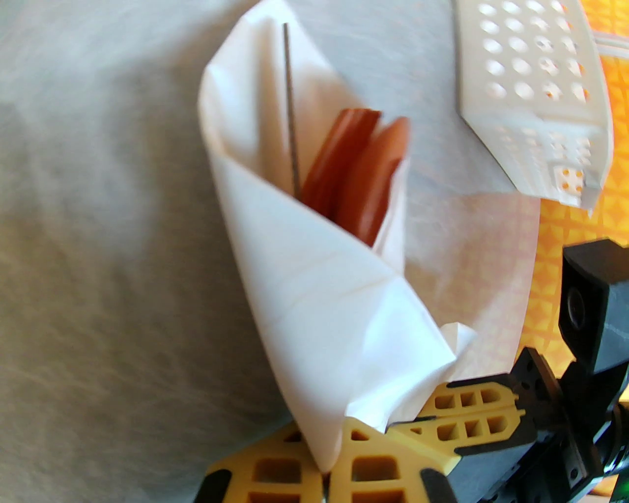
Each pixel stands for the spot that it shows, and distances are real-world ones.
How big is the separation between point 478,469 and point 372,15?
0.600 ft

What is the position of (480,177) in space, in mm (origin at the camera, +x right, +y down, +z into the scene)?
(103, -53, 184)

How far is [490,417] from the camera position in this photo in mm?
120

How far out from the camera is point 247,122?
0.066 m

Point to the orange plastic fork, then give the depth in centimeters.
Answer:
(344,147), 7.9 centimeters

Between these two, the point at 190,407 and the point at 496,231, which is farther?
the point at 496,231

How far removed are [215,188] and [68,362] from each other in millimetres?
48

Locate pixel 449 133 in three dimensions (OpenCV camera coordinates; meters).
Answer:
(0.065, -0.063, 0.144)

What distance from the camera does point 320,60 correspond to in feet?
0.256

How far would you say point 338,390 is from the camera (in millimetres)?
65

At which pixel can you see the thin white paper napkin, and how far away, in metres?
(315, 294), 0.063 metres

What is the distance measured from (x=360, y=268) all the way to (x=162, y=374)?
4.9cm

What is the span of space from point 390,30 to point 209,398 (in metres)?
0.137

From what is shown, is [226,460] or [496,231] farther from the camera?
[496,231]

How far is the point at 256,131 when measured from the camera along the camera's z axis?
0.068 metres

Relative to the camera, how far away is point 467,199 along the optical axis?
0.559 feet

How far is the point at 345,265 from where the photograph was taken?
2.53 inches

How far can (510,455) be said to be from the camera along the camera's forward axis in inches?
3.95

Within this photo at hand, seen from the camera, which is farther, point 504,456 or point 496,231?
point 496,231
